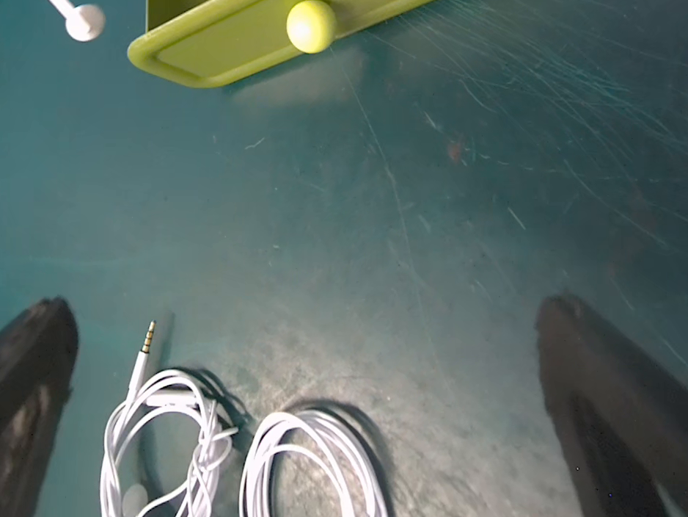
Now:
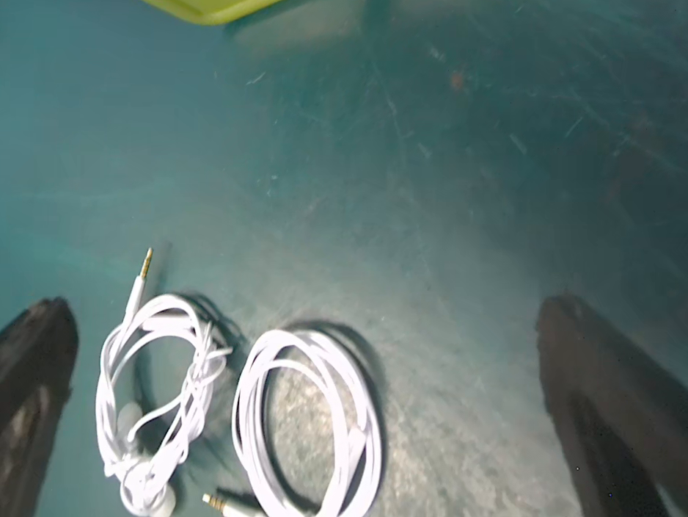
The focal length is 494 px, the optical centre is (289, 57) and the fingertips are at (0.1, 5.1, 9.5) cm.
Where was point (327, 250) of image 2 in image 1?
[331, 324]
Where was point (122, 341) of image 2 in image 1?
[127, 417]
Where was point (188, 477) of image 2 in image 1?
out of view
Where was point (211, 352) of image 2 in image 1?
[216, 434]
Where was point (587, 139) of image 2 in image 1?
[584, 215]
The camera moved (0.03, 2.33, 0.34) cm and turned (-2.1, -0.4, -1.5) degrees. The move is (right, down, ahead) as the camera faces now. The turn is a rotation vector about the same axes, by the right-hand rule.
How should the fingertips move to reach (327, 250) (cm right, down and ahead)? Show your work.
Same point in image 1: (331, 324)
Lens distortion: small, but non-square pixels can throw off triangulation
Estimated depth ~ 22.5 cm
Right of the camera ~ 1.7 cm
Down from the camera ~ 8.2 cm
Offset = (right, down, depth) - fingertips = (1.7, 8.2, 22.5) - (0.1, 5.1, 9.5) = (1.6, 3.1, 13.0) cm
Would the fingertips close on that exact spot? no
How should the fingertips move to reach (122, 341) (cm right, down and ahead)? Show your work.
Same point in image 1: (127, 417)
Lens distortion: small, but non-square pixels can throw off triangulation
Estimated depth ~ 25.6 cm
Right of the camera ~ -8.7 cm
Down from the camera ~ 13.8 cm
Offset = (right, down, depth) - fingertips = (-8.7, 13.8, 25.6) - (0.1, 5.1, 9.5) = (-8.8, 8.7, 16.1) cm
Would the fingertips close on that exact spot? no
